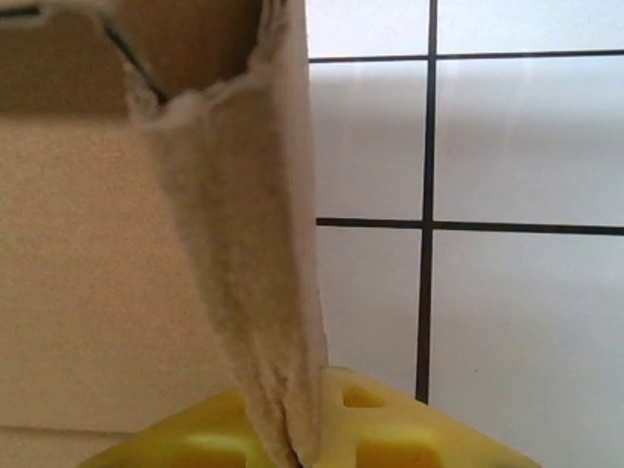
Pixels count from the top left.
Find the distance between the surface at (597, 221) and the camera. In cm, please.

approx. 21.1 centimeters

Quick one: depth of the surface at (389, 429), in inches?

approx. 2.9 inches

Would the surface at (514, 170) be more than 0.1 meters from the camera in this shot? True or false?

true

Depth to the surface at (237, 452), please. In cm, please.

approx. 7.1 centimeters

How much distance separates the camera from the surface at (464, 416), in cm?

approx. 17.8 centimeters

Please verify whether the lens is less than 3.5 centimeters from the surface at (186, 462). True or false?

false

